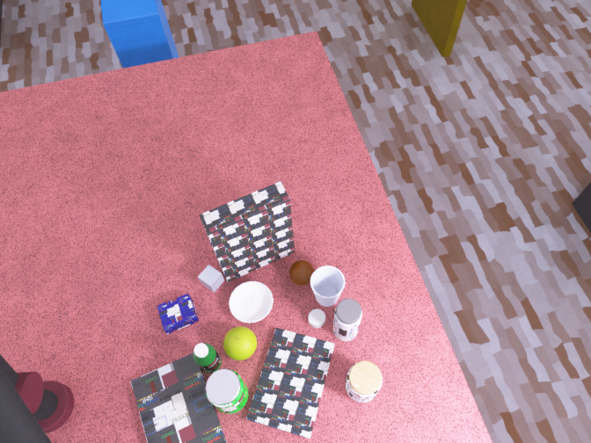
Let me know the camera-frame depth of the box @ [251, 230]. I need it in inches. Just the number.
45
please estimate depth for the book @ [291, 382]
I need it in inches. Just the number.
46
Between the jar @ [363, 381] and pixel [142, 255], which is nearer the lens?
jar @ [363, 381]
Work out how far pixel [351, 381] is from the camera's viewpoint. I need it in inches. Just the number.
42
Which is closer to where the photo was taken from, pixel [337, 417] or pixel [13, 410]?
pixel [13, 410]
